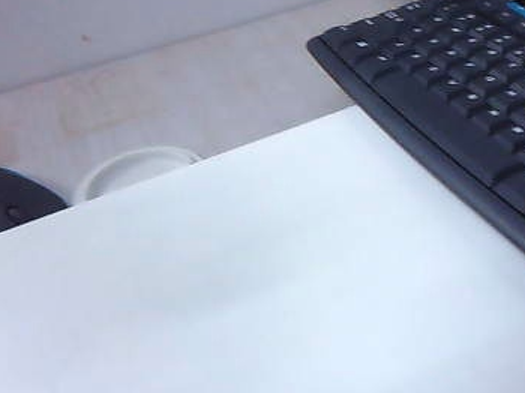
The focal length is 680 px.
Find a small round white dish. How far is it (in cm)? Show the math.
Pixel: (140, 164)
Edge pixels: (77, 186), (184, 149)
Size in pixels = sqrt((184 - 77)^2 + (186 - 149)^2) = 113 px
Physical size ≈ 7.5 cm
Distance = focal length * physical size / size in pixels = 680 * 7.5 / 113 = 45.1 cm
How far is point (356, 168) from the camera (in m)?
0.376
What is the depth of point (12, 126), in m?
0.533
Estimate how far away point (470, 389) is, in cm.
26.5
